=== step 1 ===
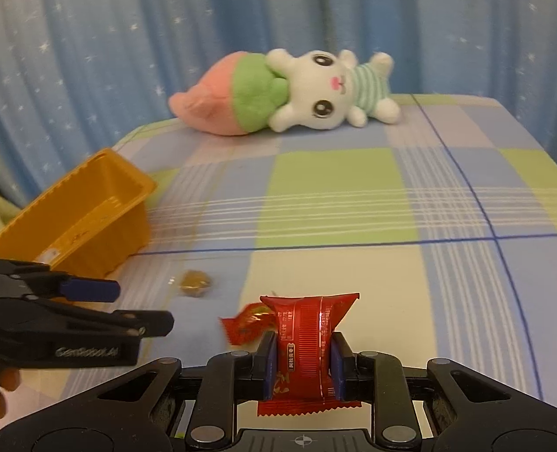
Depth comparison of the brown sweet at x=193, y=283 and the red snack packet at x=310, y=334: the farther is the brown sweet.
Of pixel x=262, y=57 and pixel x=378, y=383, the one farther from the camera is pixel x=262, y=57.
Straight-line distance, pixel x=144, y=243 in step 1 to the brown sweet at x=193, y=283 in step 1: 10.3 cm.
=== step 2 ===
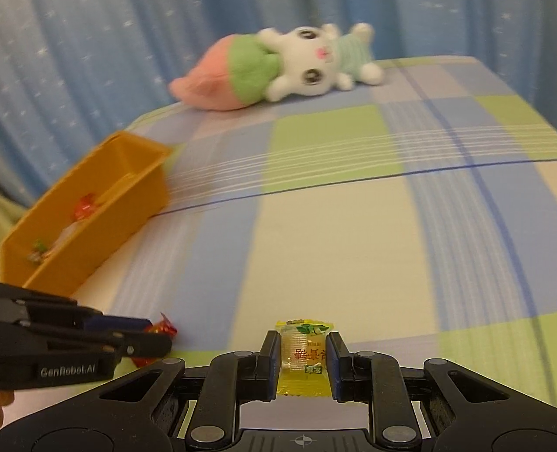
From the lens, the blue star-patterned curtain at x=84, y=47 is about 66.7 cm away.
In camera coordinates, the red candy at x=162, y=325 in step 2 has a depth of 23.7 cm.
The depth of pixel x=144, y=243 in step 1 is 33.3 cm.
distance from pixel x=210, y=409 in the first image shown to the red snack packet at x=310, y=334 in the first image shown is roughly 7.0 cm
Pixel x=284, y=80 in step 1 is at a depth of 43.9 cm.
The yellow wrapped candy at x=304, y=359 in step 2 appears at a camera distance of 12.5 cm.
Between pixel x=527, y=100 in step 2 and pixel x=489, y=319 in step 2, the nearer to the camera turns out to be pixel x=489, y=319 in step 2.
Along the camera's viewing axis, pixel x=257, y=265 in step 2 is 27.3 cm out.
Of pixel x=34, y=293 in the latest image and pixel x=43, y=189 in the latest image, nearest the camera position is pixel x=34, y=293 in the latest image.
